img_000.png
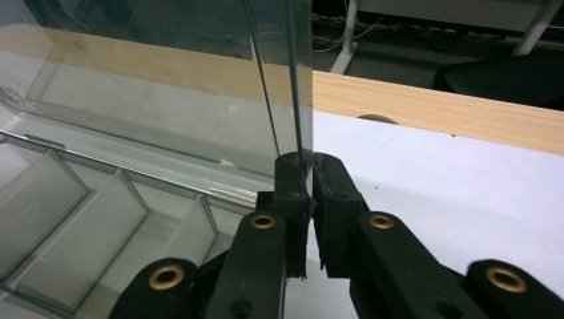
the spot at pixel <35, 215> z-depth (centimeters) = 16.1
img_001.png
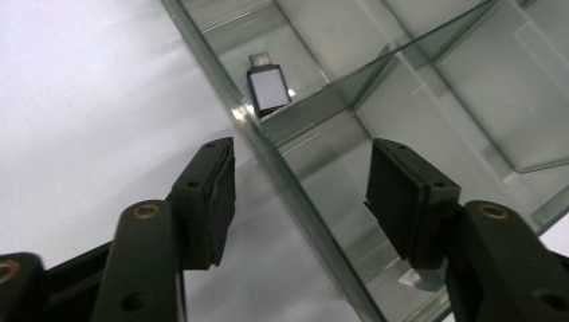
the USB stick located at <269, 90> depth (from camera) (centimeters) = 11.5
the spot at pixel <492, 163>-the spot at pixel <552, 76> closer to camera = spot at pixel <552, 76>
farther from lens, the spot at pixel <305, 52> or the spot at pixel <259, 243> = spot at pixel <305, 52>
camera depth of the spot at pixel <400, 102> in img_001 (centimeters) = 9.6
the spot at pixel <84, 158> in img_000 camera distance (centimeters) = 15.6
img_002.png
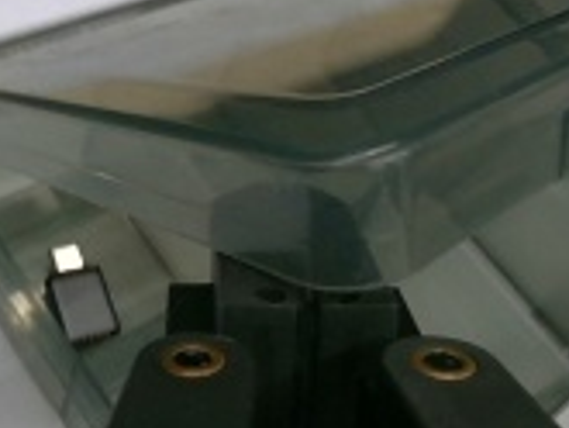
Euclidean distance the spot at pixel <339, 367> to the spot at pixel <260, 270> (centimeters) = 1.5
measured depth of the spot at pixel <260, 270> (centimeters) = 8.9
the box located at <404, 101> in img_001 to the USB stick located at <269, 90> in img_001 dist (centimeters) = 5.0
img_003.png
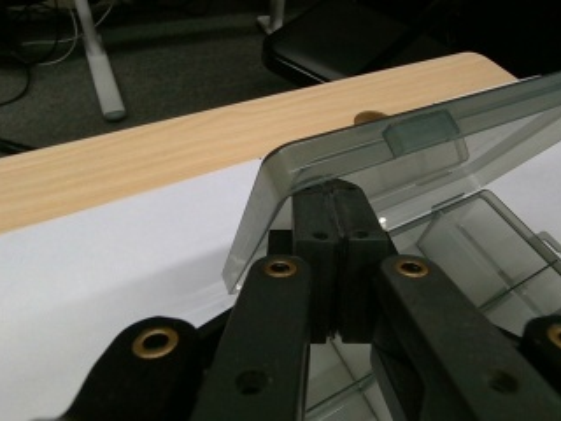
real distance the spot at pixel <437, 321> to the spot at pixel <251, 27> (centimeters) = 189.5
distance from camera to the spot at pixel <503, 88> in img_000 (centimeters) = 63.1
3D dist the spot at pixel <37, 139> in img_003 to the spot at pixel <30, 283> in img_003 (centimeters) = 113.7
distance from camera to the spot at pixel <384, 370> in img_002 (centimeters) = 7.5
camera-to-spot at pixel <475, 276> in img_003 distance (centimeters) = 23.5
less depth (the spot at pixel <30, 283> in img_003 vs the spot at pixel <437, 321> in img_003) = spot at pixel <437, 321> in img_003
